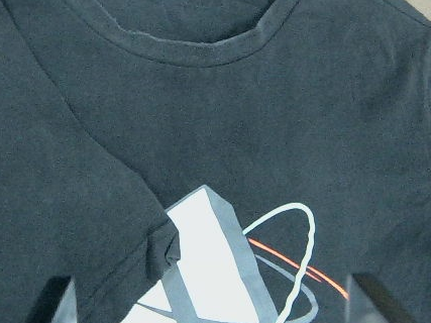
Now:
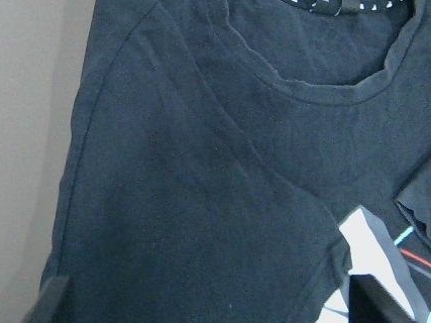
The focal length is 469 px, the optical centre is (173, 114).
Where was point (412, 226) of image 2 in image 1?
[269, 214]
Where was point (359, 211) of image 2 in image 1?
[203, 192]
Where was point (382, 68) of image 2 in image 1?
[253, 27]
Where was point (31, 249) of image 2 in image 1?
out of view
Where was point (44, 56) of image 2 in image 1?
out of view
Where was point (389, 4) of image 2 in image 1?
out of view
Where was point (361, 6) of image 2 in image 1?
out of view
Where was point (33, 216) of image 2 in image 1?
out of view
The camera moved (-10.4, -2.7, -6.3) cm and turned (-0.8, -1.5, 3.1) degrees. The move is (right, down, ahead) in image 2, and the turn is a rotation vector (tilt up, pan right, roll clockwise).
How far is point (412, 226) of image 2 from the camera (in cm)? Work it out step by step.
In image 1: (269, 214)
Lens distortion: small
Without the rotation = (269, 214) rotated by (0.8, 1.5, -3.1) degrees = (287, 202)
Disparity in x = 287 - 412 = -125 px
Pixels from centre = 287 - 173 = 114 px
Depth = (focal length * move right - pixels from centre * move ahead) / disparity = (469 * (-10.4) - 114 * (-6.3)) / (-125) = (-4877.6 - (-718.2)) / (-125) = -4159.4 / (-125) = 33.3 cm
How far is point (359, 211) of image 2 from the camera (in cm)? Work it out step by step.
In image 1: (203, 192)
Lens distortion: small
Without the rotation = (203, 192) rotated by (0.8, 1.5, -3.1) degrees = (219, 183)
Disparity in x = 219 - 359 = -140 px
Pixels from centre = 219 - 173 = 46 px
Depth = (focal length * move right - pixels from centre * move ahead) / disparity = (469 * (-10.4) - 46 * (-6.3)) / (-140) = (-4877.6 - (-289.8)) / (-140) = -4587.8 / (-140) = 32.8 cm
